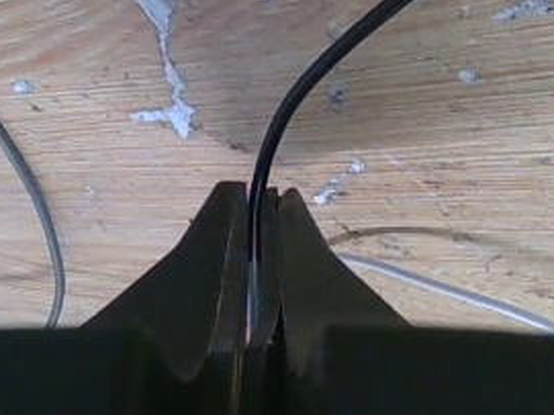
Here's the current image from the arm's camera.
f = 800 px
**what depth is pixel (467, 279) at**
~16.5 cm.

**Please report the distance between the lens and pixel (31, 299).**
~27.1 cm.

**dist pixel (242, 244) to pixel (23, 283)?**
~17.0 cm.

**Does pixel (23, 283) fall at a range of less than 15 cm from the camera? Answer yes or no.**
No.

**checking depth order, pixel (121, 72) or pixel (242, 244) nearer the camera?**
Pixel (242, 244).

